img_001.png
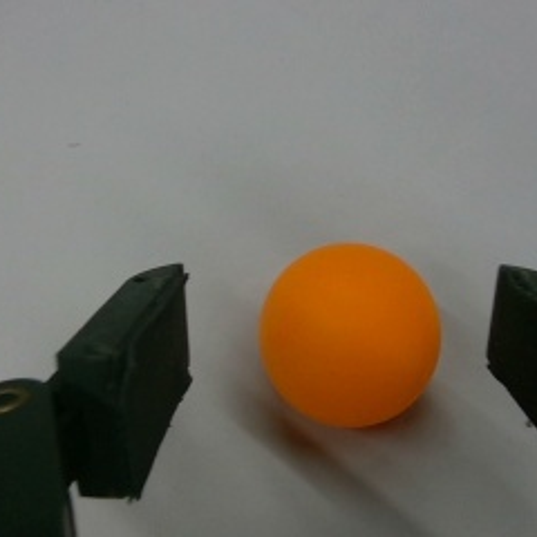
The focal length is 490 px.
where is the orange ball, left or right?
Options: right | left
right
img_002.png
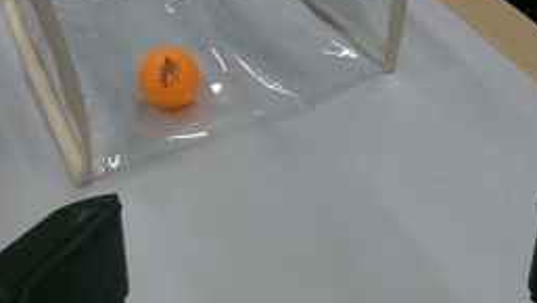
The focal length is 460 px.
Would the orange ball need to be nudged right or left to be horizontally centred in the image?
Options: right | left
right
